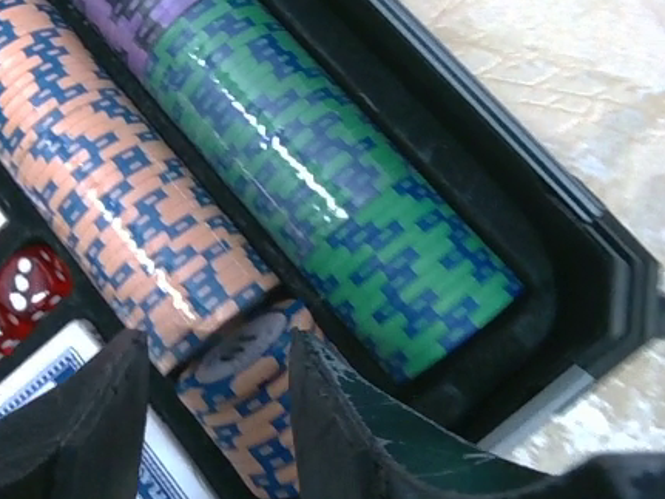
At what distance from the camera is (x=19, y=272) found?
180 millimetres

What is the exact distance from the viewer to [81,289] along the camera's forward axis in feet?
0.590

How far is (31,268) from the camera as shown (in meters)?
0.180

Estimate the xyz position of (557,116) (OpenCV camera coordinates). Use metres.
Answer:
(0.065, -0.039, 0.209)

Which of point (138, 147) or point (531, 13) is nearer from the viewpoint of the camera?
point (138, 147)

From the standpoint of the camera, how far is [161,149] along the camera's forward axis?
0.566ft

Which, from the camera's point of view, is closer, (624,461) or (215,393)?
(624,461)

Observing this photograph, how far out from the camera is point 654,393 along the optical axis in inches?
7.93

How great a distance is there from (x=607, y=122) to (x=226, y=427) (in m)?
0.140

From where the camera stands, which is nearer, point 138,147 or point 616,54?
point 138,147

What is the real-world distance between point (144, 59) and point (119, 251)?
5.2cm

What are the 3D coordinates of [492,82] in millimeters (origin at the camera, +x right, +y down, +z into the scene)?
(47, -50, 211)

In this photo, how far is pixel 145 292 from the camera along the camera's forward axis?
0.160 metres

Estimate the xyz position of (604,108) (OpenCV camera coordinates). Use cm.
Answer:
(7.8, -4.1, 21.0)

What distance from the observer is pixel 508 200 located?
0.170 metres

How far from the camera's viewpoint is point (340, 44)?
0.577 ft

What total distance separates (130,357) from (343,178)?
0.069 meters

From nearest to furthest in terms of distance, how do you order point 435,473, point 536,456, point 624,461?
point 624,461 → point 435,473 → point 536,456

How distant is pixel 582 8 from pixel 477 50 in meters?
0.033

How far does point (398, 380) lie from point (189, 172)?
76 mm

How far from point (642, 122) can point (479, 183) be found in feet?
0.227

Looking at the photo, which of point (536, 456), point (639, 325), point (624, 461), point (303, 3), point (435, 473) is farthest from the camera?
point (536, 456)

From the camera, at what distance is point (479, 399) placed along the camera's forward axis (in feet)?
0.526
